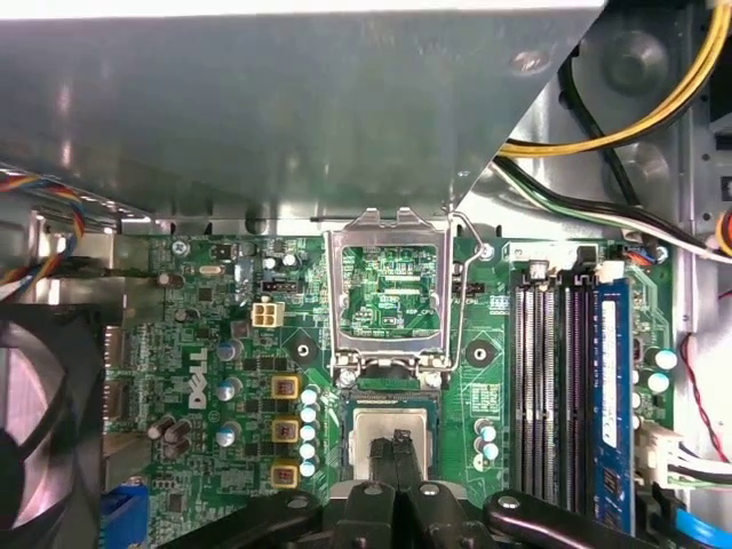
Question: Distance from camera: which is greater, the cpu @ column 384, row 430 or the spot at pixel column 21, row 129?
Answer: The cpu @ column 384, row 430

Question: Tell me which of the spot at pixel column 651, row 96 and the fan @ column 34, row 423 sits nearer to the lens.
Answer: The fan @ column 34, row 423

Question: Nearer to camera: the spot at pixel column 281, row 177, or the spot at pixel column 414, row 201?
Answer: The spot at pixel column 281, row 177

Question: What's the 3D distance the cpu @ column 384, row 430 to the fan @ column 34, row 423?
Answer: About 11.7 centimetres

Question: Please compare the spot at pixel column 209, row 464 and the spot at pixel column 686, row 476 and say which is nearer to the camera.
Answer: The spot at pixel column 686, row 476

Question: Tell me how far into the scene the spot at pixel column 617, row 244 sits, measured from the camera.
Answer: About 18.8 centimetres

